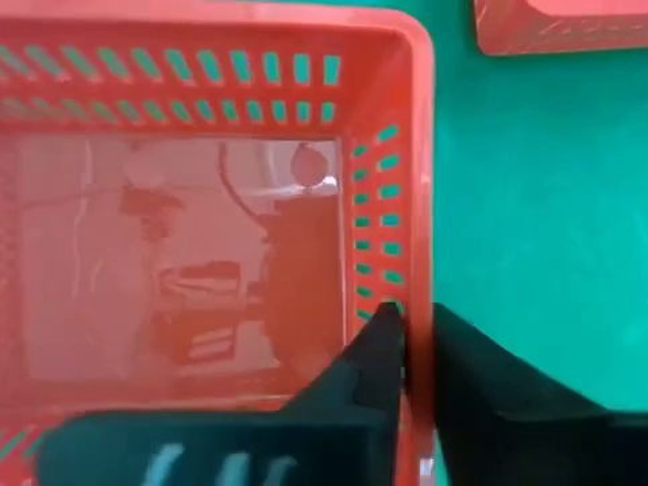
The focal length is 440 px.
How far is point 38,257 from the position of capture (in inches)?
5.83

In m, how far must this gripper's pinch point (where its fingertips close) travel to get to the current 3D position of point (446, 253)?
0.04

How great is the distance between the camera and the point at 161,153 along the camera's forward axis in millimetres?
145

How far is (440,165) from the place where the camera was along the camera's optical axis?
14.2 centimetres

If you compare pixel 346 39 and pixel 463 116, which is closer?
pixel 346 39

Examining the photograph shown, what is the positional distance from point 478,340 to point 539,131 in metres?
0.10

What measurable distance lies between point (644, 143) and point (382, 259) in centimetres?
11.0

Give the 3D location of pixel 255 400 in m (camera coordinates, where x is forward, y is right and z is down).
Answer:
(0.150, -0.023, 0.053)

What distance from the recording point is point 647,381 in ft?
0.48

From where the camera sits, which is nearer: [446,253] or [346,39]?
[346,39]

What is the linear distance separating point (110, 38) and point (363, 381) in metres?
0.08

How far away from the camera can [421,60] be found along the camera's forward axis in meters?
0.08

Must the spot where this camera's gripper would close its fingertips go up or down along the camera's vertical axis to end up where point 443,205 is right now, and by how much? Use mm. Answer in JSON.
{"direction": "up", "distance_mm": 31}

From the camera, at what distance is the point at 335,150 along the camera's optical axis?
5.72 inches

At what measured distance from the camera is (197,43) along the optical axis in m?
0.09

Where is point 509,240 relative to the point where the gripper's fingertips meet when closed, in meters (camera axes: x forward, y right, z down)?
(0.036, 0.042, -0.020)

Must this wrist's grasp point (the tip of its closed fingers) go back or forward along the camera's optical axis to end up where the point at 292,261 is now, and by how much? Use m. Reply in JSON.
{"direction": "forward", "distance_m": 0.042}

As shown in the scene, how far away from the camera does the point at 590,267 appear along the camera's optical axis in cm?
14.4

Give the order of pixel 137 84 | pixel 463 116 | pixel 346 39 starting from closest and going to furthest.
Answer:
pixel 346 39 → pixel 137 84 → pixel 463 116

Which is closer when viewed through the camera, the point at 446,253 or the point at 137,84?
the point at 137,84

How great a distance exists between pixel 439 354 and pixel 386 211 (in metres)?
0.04

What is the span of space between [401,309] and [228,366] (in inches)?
3.04

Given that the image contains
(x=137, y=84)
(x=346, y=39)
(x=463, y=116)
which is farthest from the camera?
(x=463, y=116)

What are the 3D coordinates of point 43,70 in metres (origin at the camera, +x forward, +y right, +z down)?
(0.108, -0.065, -0.040)

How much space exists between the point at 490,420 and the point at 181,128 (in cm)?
12.2

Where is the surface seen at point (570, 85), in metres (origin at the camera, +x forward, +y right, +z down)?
(0.142, 0.085, -0.054)

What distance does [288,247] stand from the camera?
149mm
